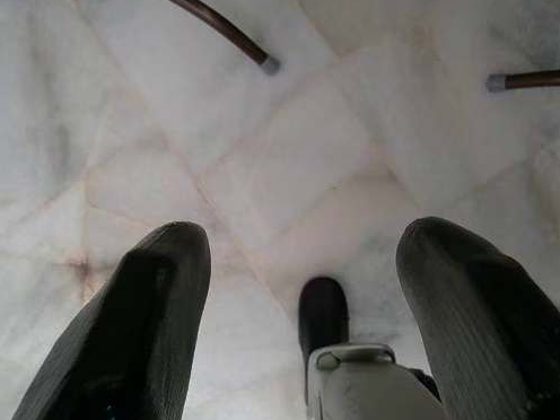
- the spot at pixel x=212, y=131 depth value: 28.2 in
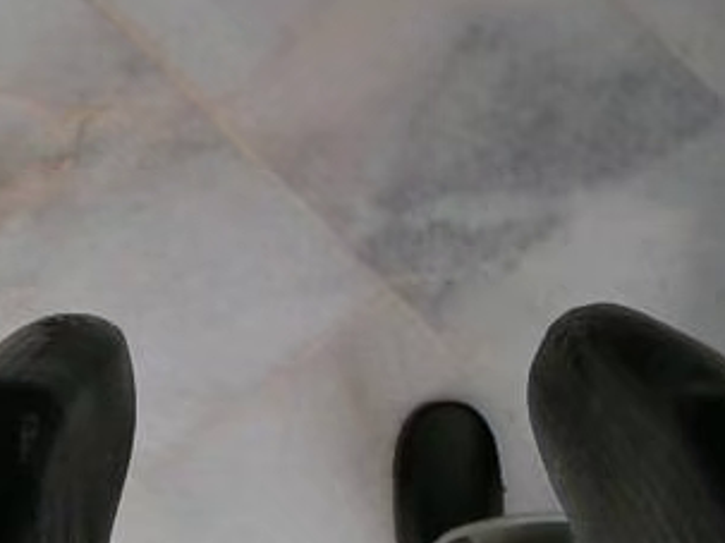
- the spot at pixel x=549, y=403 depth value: 4.0 in
